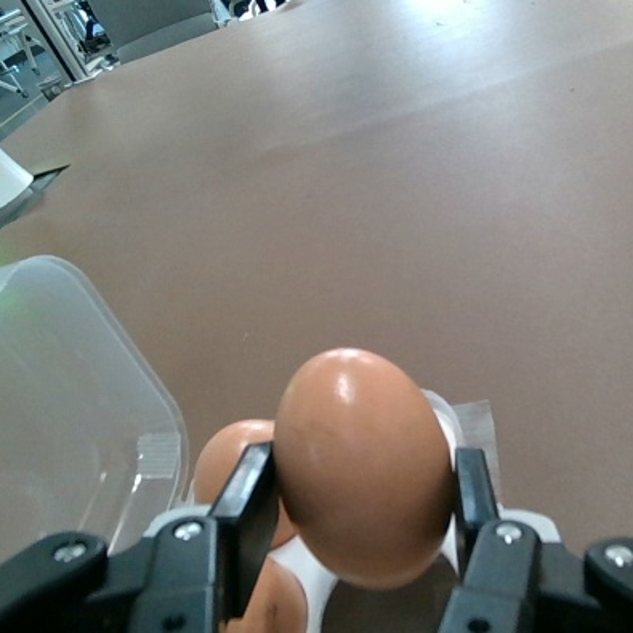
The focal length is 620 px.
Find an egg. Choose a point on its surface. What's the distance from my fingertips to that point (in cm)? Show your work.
Where the fingertips would meet: pixel (368, 481), depth ~ 16.4 cm
Egg: pixel (361, 446), depth ~ 14.5 cm
Ahead = object depth - fingertip depth = 14.5 - 16.4 = -1.9 cm
Right of the fingertips ~ 0.0 cm
Down from the fingertips ~ -1.5 cm
Distance = sqrt(ahead**2 + right**2 + down**2) = sqrt((-1.9)**2 + 0.0**2 + (-1.5)**2) = 2.4 cm
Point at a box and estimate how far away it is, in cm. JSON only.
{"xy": [37, 425], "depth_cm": 19.1}
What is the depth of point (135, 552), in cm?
11.5
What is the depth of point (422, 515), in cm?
14.6
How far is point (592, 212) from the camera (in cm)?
33.8
